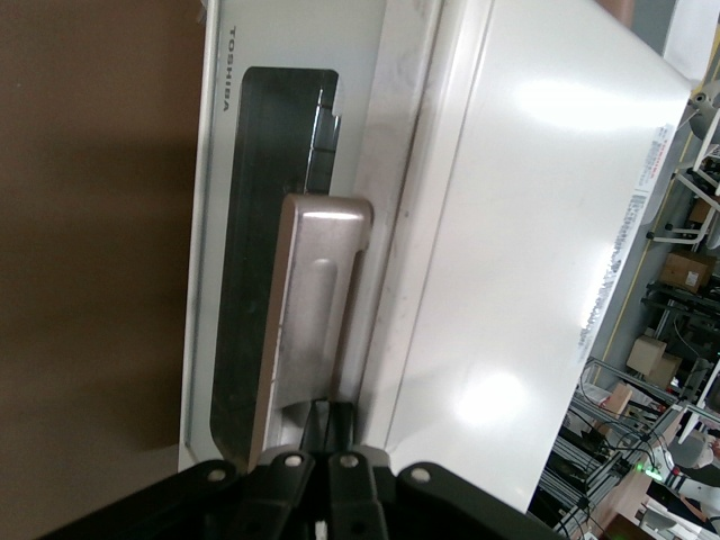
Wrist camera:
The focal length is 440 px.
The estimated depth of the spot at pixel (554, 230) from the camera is nineteen centimetres.
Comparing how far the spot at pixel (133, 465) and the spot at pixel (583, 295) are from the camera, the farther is the spot at pixel (133, 465).
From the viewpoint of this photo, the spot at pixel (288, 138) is nineteen centimetres away.
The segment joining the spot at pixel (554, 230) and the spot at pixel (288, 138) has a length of twelve centimetres.
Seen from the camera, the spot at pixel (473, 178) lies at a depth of fourteen centimetres.
